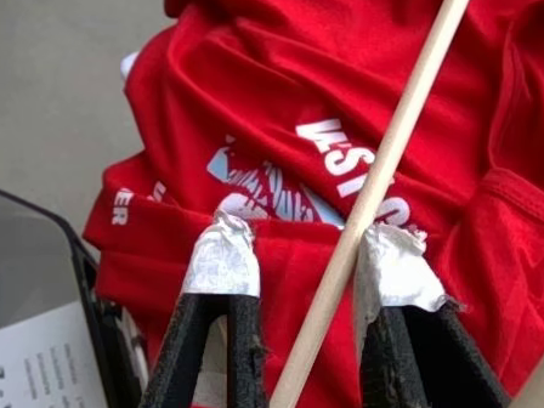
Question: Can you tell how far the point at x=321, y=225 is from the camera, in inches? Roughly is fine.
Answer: roughly 15 inches

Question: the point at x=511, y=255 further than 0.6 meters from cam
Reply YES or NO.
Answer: NO

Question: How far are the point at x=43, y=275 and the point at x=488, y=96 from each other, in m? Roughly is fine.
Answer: roughly 0.32 meters

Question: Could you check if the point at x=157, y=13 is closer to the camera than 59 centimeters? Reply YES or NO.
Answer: NO

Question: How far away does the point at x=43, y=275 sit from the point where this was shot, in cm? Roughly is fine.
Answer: roughly 55 centimeters

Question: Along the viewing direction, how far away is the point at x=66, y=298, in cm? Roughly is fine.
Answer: roughly 54 centimeters

